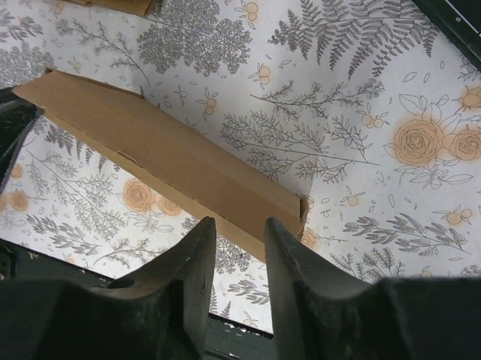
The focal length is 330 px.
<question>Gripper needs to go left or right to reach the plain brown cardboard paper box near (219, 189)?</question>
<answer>Looks like left.</answer>
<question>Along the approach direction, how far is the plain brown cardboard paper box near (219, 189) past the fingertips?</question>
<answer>0.048 m along the approach axis.</answer>
